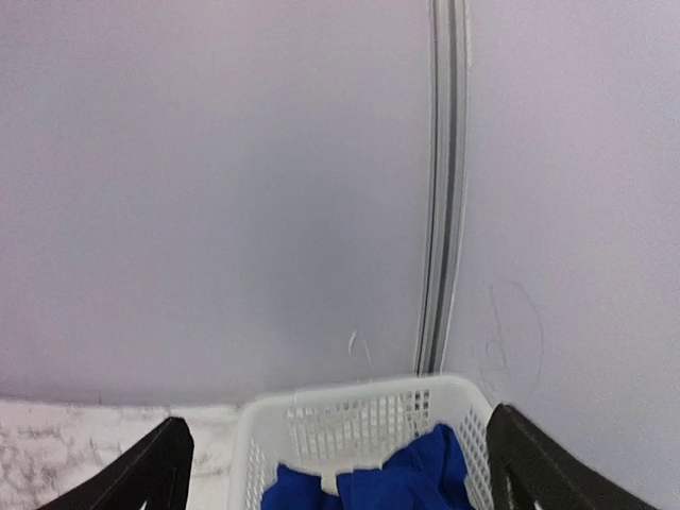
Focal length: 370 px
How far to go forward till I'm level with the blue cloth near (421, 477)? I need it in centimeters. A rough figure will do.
10 centimeters
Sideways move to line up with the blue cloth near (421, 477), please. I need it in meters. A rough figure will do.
0.08 meters right
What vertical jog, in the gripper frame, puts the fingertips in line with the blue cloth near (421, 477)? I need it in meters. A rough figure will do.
0.22 meters down
